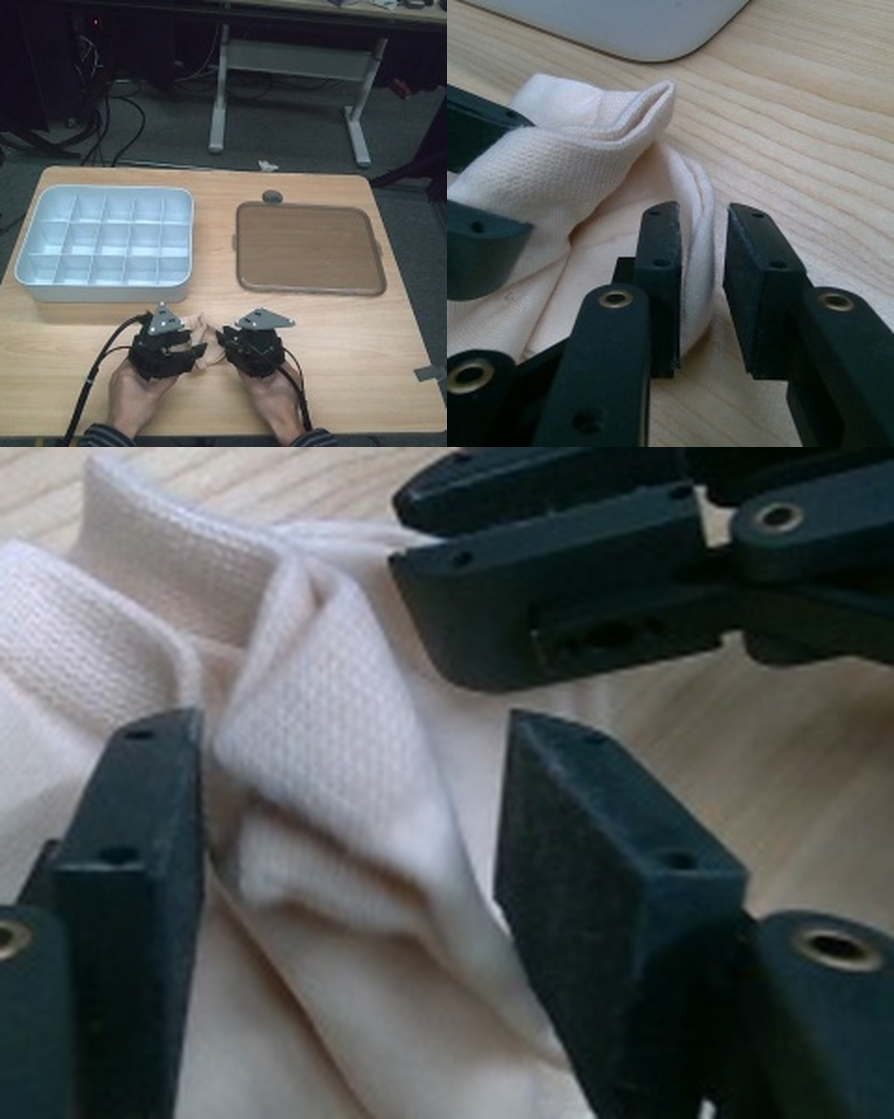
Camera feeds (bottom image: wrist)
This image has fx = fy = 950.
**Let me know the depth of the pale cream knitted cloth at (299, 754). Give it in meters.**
0.091

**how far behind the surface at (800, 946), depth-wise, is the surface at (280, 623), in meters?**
0.024

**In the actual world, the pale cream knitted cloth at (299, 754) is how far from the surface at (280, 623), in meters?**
0.015

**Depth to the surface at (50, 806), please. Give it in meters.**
0.093

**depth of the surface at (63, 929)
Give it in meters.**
0.065

